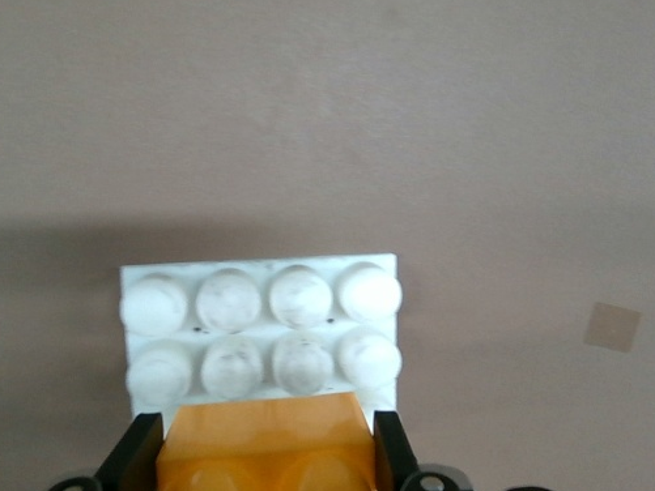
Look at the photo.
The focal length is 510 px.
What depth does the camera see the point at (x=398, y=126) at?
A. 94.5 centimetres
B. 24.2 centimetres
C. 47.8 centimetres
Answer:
B
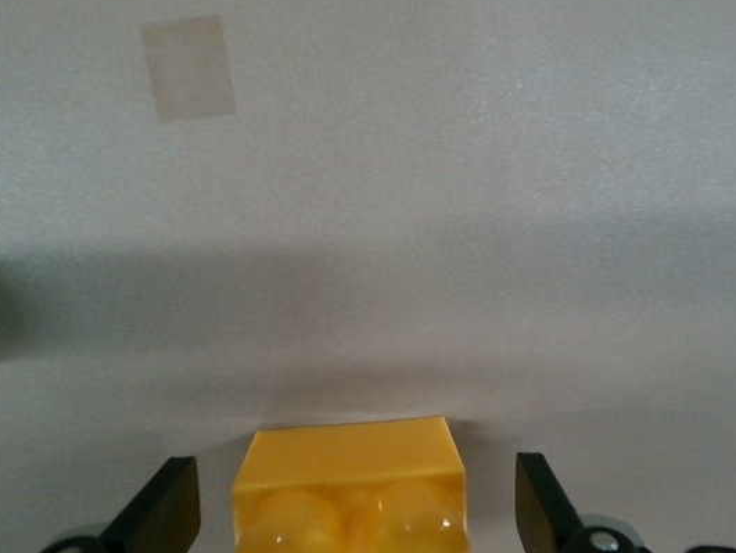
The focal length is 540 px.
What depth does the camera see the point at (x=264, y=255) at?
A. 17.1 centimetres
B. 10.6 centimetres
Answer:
A
